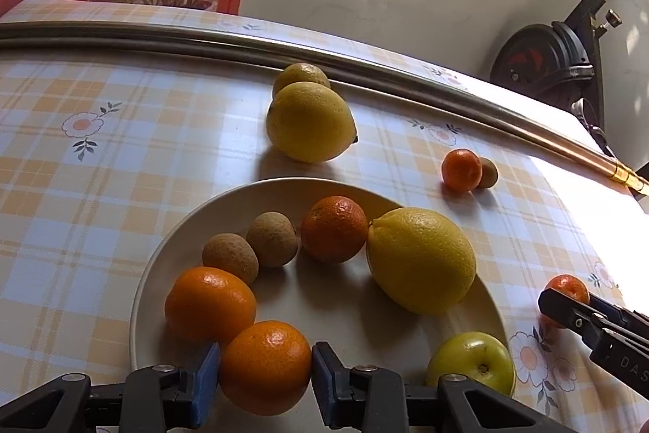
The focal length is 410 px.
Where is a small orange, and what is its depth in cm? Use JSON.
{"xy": [265, 363], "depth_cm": 13.3}
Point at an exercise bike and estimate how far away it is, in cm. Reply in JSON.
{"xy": [551, 63], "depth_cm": 95.9}
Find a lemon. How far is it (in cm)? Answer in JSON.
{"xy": [421, 256], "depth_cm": 19.3}
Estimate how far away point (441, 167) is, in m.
0.328
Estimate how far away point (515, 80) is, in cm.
113.6
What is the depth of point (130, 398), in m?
0.087
